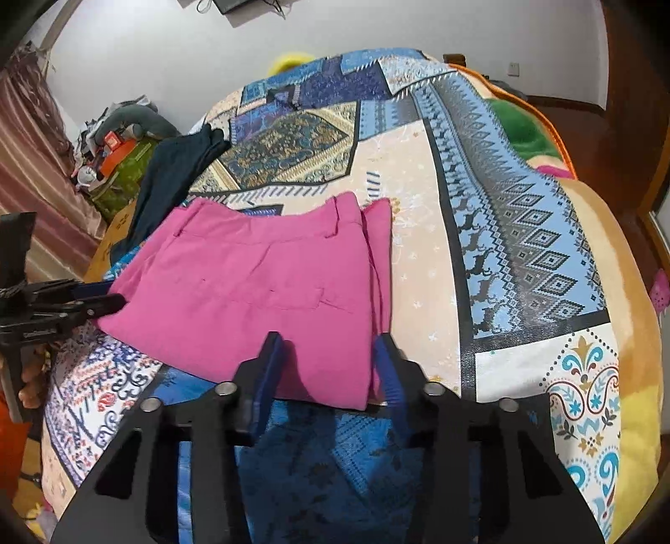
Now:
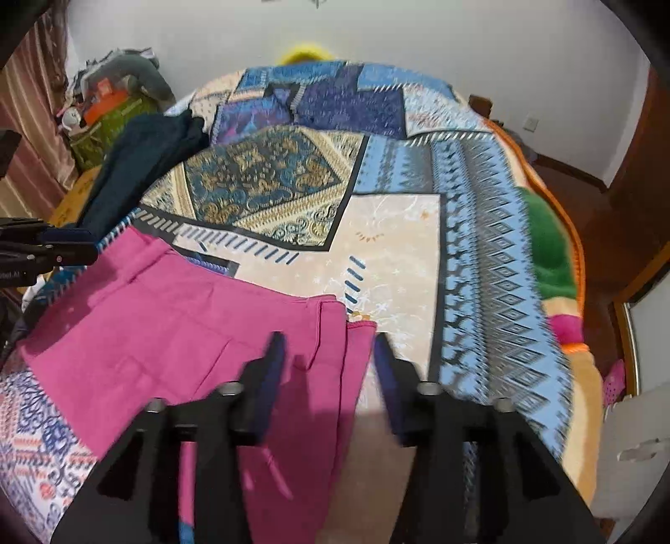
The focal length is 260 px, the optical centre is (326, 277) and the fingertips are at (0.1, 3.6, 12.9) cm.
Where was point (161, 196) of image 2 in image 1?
[206, 183]
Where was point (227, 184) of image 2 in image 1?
[259, 159]
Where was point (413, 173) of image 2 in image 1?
[401, 114]
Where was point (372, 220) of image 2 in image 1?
[377, 149]
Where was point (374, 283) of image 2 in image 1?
[389, 181]
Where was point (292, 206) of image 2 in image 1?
[314, 159]
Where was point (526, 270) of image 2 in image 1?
[506, 147]
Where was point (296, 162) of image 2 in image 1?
[309, 131]
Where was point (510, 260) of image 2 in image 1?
[491, 144]
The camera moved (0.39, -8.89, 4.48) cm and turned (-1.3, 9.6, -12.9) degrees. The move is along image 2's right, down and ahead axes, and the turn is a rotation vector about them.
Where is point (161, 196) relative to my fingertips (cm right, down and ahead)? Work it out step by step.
In image 1: (206, 183)
Lens distortion: too large to triangulate
Depth by eye ≈ 24.8 cm
Right of the camera ≈ -19.3 cm
Down from the camera ≈ -9.5 cm
From the fingertips = (right, down, depth) − fingertips = (-19.3, -9.5, 24.8) − (0.1, 3.6, 12.9) = (-19.4, -13.1, 11.9) cm
Would closing now pinch that exact spot? no
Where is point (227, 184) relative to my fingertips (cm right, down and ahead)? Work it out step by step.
In image 1: (259, 159)
Lens distortion: too large to triangulate
Depth by eye ≈ 25.5 cm
Right of the camera ≈ -10.8 cm
Down from the camera ≈ -10.2 cm
From the fingertips = (right, down, depth) − fingertips = (-10.8, -10.2, 25.5) − (0.1, 3.6, 12.9) = (-10.9, -13.8, 12.6) cm
Would closing now pinch that exact spot? no
